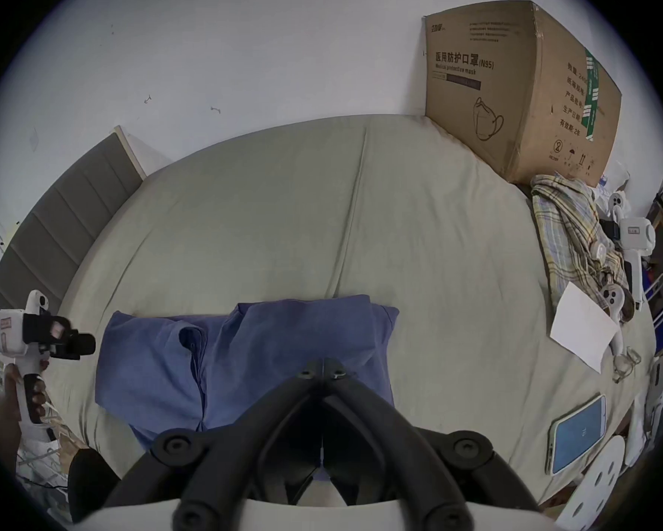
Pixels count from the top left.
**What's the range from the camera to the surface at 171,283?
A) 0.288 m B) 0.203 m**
A) 0.288 m

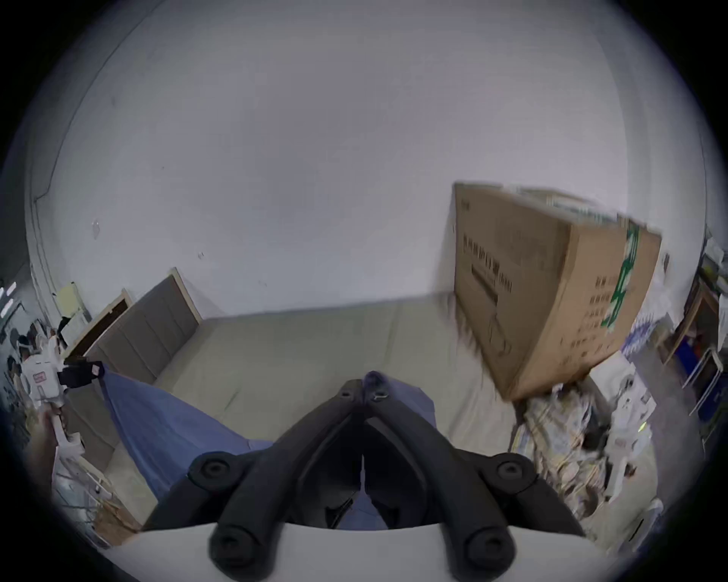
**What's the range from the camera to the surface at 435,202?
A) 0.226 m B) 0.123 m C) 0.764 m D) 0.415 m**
C) 0.764 m

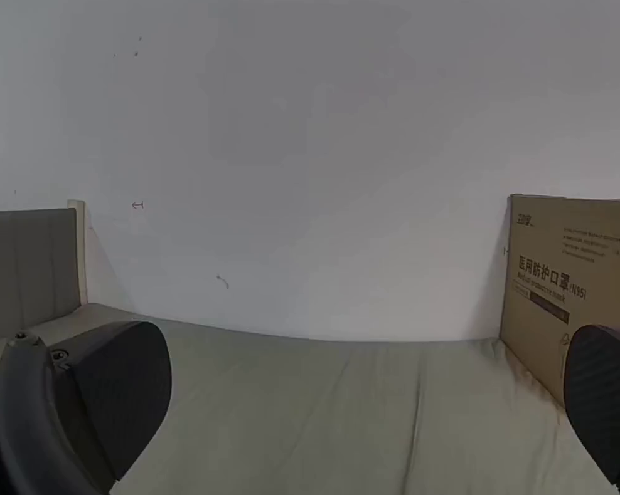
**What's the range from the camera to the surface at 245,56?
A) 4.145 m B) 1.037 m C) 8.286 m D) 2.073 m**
B) 1.037 m

